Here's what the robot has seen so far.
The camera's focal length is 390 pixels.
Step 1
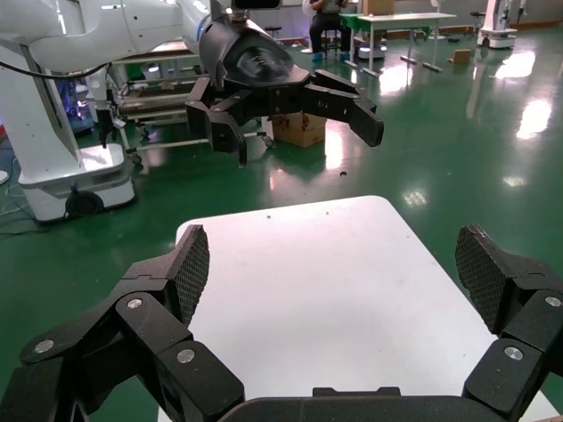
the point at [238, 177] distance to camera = 2.66 m
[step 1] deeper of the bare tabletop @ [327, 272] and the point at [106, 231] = the point at [106, 231]
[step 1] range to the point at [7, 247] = 2.20 m
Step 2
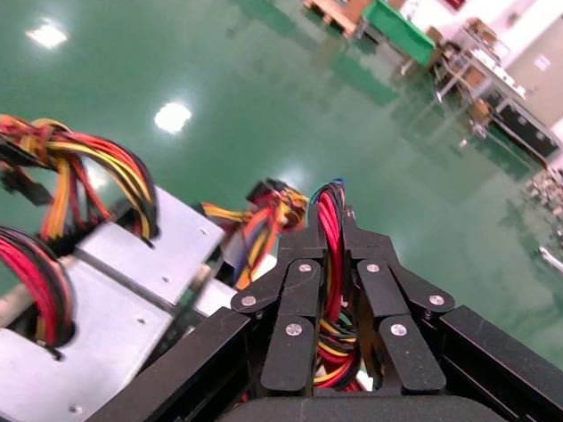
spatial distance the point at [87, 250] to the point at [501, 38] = 7.81 m
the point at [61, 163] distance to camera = 0.27 m
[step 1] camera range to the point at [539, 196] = 2.16 m
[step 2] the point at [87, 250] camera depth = 0.23 m
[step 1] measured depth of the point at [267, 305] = 0.76 m
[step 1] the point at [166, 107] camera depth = 3.15 m
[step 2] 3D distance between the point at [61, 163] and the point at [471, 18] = 7.49 m
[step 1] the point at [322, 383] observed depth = 0.62 m
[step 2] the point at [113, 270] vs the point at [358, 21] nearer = the point at [113, 270]
